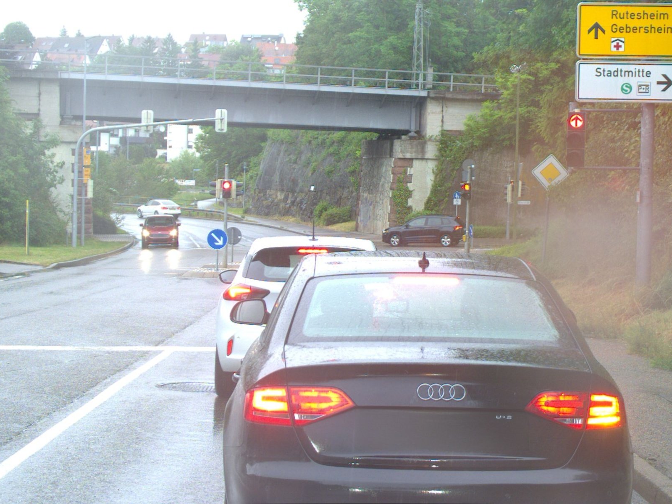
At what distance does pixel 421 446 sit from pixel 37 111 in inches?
2876

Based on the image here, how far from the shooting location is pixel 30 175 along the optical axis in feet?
209

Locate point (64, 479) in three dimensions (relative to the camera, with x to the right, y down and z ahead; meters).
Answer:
(-1.60, 1.34, 8.53)

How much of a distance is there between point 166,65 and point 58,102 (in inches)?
239

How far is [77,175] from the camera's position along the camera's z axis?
67412mm

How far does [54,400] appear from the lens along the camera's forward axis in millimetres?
12323

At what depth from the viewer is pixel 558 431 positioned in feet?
18.2

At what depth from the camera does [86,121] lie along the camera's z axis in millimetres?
77401

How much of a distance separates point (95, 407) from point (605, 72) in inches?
455

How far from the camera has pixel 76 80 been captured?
77.4 metres

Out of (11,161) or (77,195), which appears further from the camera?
(77,195)

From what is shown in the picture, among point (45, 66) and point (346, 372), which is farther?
point (45, 66)

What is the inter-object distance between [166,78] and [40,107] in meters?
6.80

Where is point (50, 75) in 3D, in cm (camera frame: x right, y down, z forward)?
(-1504, -923, 7593)

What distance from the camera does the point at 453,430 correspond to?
553cm

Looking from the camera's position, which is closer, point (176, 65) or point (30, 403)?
point (30, 403)

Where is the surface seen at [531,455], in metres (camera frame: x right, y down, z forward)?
(0.76, 0.78, 5.54)

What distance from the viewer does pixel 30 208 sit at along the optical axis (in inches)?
2517

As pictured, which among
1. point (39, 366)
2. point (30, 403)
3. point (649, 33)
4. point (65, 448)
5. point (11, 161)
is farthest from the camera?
point (11, 161)

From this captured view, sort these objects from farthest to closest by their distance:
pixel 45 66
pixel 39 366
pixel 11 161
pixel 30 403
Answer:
pixel 45 66 → pixel 11 161 → pixel 39 366 → pixel 30 403

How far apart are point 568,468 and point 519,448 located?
0.77 feet

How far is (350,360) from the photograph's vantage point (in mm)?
5598

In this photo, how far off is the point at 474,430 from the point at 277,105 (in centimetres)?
7503
